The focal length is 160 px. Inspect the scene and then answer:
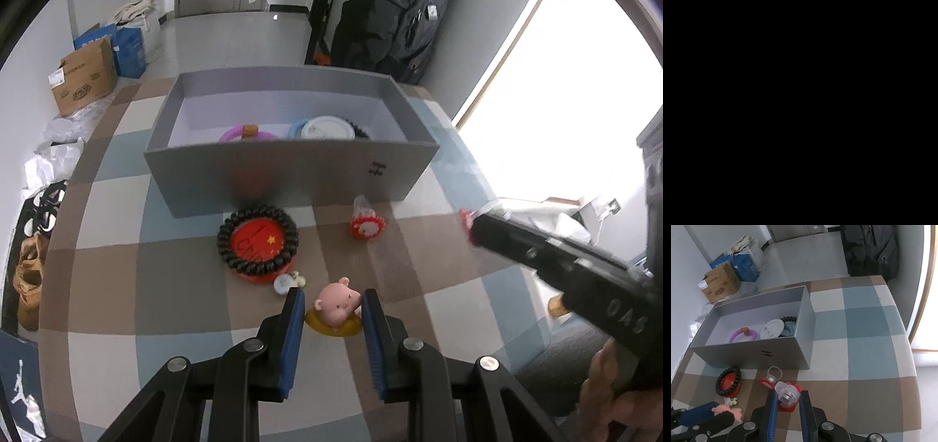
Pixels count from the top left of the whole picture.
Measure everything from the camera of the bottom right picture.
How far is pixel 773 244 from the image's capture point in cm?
224.0

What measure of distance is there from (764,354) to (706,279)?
111.8cm

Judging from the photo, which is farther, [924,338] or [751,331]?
[924,338]

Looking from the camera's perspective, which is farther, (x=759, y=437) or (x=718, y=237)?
(x=718, y=237)

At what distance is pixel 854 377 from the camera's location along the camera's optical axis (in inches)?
6.86

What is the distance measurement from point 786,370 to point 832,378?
6.4 centimetres

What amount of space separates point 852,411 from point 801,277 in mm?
1224

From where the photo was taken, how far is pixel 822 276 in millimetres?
1172

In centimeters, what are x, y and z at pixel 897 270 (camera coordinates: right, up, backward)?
(30.0, 21.0, -41.6)

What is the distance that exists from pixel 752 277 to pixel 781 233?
1341 mm

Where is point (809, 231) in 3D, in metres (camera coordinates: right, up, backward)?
(0.111, 1.574, -2.078)

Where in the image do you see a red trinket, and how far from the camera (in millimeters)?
[788, 399], 104 millimeters

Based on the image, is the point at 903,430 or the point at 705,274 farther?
the point at 705,274

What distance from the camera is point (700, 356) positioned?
0.219 m

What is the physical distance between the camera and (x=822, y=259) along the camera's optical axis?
1.382m

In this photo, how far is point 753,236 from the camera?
1843 millimetres

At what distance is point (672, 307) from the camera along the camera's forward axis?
80.6 centimetres

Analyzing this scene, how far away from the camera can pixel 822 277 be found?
1159mm
